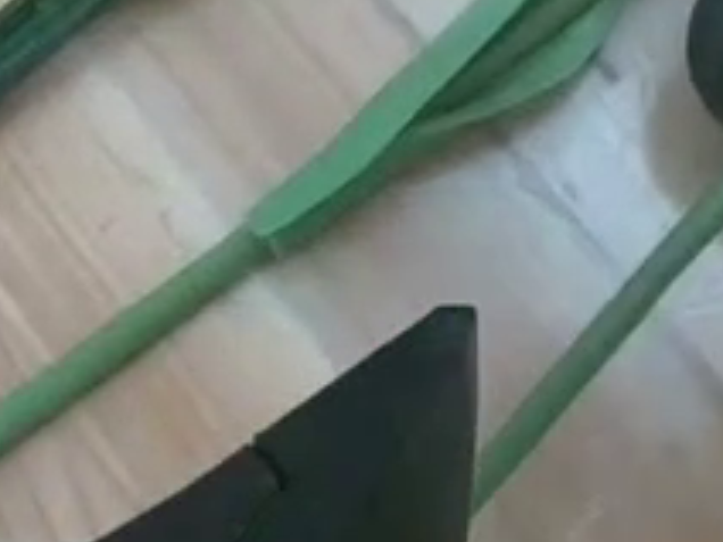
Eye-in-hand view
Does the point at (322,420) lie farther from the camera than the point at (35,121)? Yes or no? no
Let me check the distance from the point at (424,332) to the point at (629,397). ~4.4 cm
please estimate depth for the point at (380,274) ~13.7 cm
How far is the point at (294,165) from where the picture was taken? ~14.1 cm
